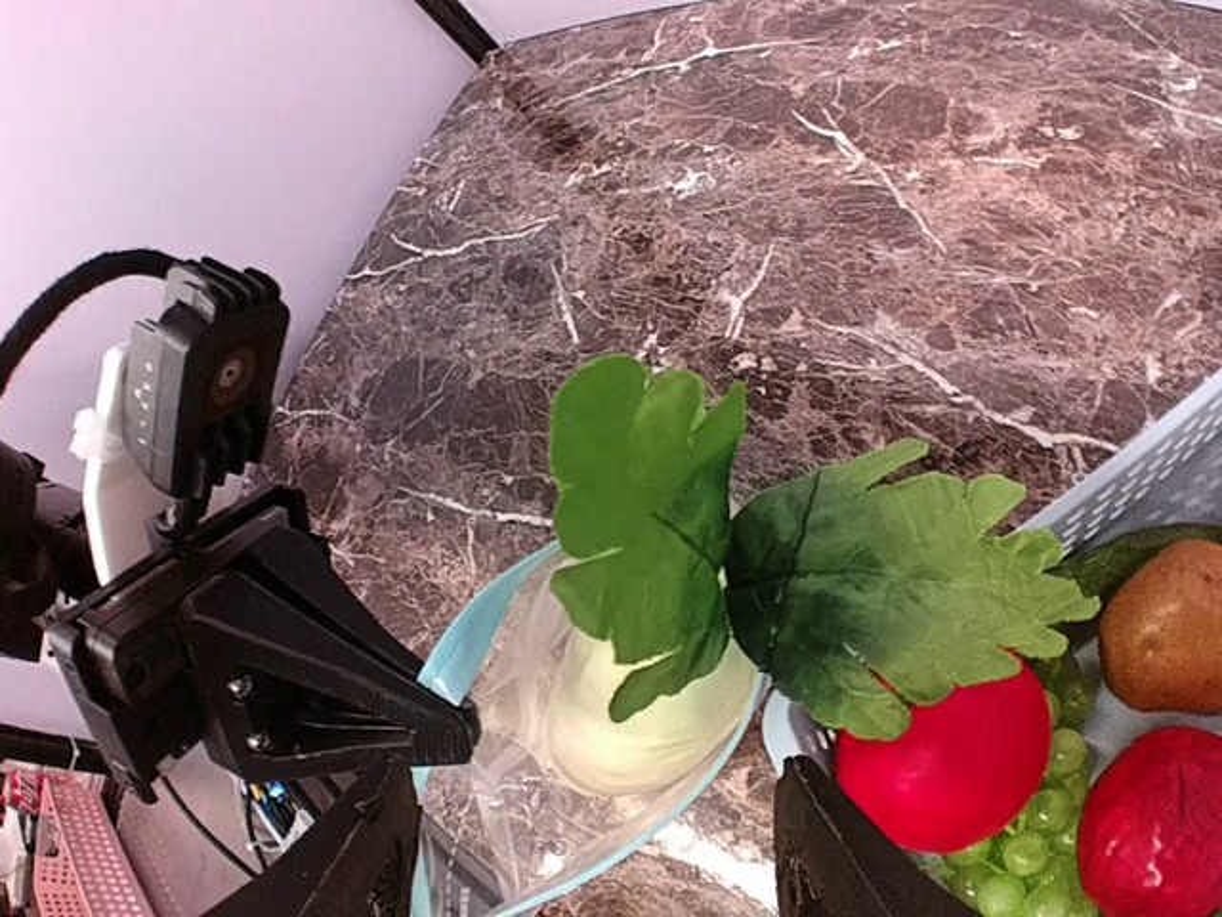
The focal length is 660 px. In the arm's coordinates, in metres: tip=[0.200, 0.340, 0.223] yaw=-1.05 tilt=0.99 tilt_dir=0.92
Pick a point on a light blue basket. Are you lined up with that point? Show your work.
Light blue basket: pixel (451, 669)
Going straight down, the gripper lands at: (841, 747)
Gap right in the picture ~ -0.059 m
Gap up in the picture ~ 0.025 m
Picture right, in the arm's axes = (cos(yaw), sin(yaw)) = (cos(-1.05), sin(-1.05)) = (0.498, -0.867)
Picture up, in the arm's axes = (-sin(yaw), cos(yaw)) = (0.867, 0.498)
Move = gap right * picture right + gap up * picture up = -0.059 * (0.498, -0.867) + 0.025 * (0.867, 0.498) = (-0.008, 0.064) m
Goal = tip + move = (0.200, 0.340) + (-0.008, 0.064) = (0.192, 0.404) m
Distance to move = sqrt((-0.008)**2 + 0.064**2) = 0.064 m
Lined up (within 0.02 m)? 0.064 >= 0.02, so no
